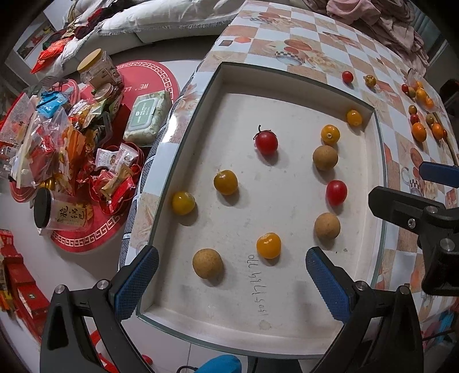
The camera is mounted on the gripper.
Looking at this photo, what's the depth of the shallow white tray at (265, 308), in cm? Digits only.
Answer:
14.3
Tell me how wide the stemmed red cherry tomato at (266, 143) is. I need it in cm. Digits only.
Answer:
2.4
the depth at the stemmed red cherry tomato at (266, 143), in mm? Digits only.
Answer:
159
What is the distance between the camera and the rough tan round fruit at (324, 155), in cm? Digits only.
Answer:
15.0
